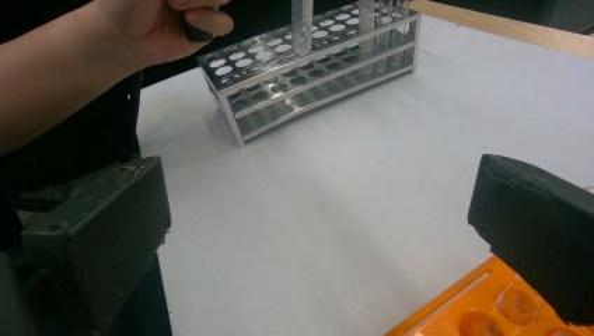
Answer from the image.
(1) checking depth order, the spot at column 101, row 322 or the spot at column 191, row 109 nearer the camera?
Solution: the spot at column 101, row 322
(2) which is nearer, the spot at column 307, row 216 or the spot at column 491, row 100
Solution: the spot at column 307, row 216
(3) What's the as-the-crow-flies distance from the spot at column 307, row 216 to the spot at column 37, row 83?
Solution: 268 mm
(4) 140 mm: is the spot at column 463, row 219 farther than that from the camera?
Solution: yes
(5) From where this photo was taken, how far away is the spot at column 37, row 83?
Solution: 271 mm
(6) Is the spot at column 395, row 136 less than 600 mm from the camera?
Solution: yes
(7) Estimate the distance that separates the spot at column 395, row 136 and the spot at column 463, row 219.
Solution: 109 mm
